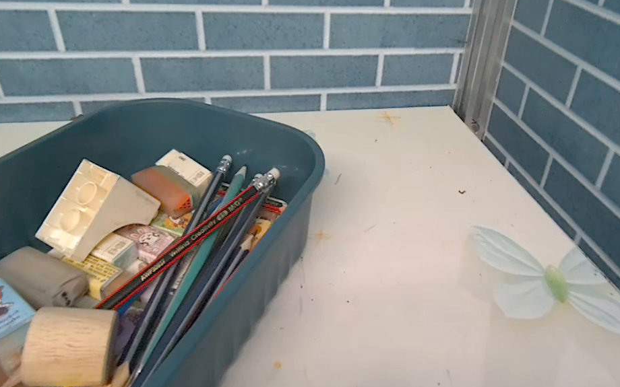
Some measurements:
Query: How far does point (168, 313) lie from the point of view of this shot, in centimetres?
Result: 22.7 centimetres
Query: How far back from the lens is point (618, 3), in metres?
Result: 0.335 metres
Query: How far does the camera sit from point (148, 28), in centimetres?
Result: 43.1 centimetres
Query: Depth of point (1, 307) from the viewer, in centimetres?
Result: 22.5 centimetres
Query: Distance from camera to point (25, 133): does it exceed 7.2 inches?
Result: Yes
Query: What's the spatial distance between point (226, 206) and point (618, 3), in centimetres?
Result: 33.0 centimetres
